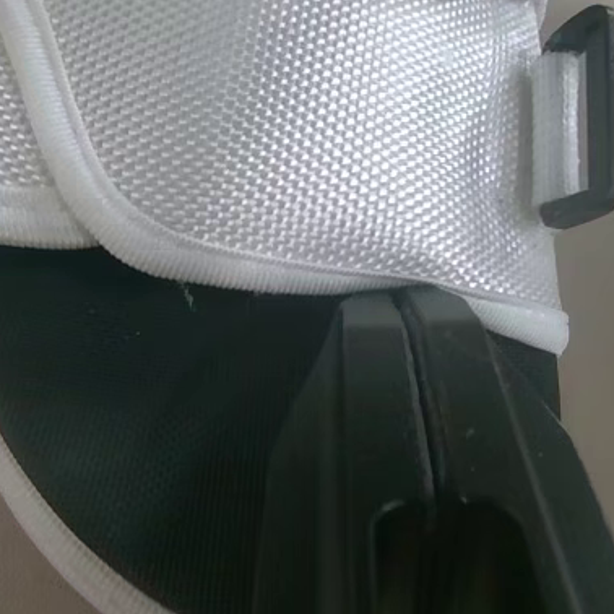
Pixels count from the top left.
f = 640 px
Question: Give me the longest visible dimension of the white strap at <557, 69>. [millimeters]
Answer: Roughly 25 mm.

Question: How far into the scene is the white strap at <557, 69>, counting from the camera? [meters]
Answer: Roughly 0.106 m.

